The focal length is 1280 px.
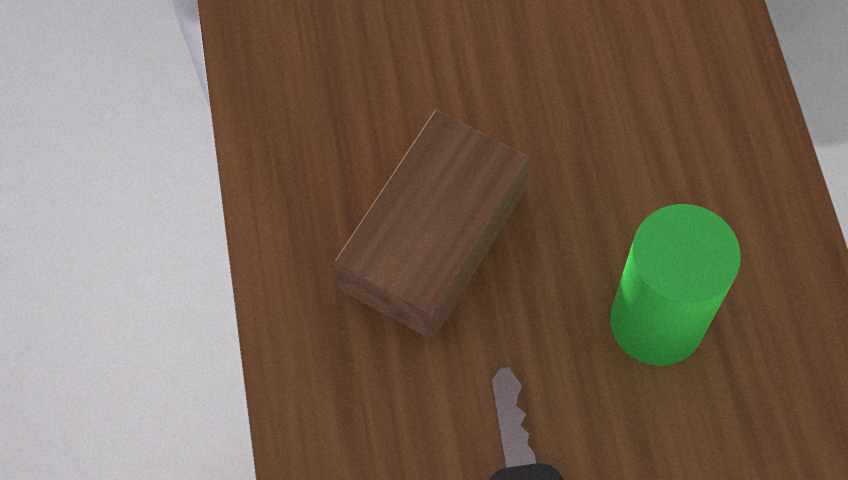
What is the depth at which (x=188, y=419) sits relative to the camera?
982 millimetres

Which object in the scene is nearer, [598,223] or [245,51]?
[598,223]

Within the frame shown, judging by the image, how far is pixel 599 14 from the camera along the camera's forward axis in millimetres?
412

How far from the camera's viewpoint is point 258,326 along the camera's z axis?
0.372 meters

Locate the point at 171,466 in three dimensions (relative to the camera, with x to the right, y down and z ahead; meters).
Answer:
(-0.191, 0.171, 0.968)

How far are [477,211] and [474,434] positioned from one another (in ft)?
0.204

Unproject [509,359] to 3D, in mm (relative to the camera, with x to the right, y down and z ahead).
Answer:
(24, 34, 366)

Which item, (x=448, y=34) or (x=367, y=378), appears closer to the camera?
(x=367, y=378)

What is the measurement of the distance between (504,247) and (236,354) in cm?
65.1

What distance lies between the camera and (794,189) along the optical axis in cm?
38.5

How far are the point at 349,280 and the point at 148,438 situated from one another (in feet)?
2.158

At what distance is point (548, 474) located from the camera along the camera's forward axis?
0.350 meters

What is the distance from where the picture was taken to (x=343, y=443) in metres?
0.357

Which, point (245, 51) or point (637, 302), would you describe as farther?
point (245, 51)

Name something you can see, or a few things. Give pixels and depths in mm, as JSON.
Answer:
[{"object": "block", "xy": [432, 224], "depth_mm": 359}]

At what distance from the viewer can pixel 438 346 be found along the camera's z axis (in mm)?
368

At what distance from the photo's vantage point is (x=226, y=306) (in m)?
1.018

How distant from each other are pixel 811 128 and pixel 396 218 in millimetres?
789
